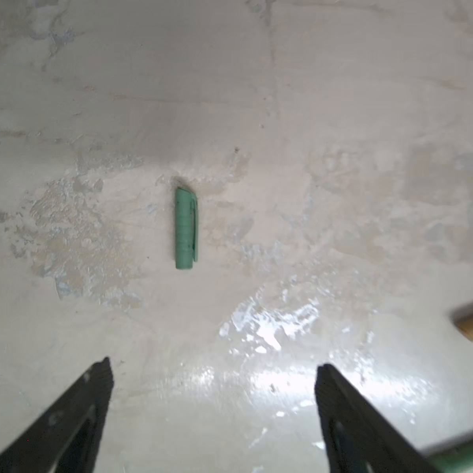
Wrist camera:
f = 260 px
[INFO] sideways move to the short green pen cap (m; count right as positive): -0.017
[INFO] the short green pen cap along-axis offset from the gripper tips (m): 0.116
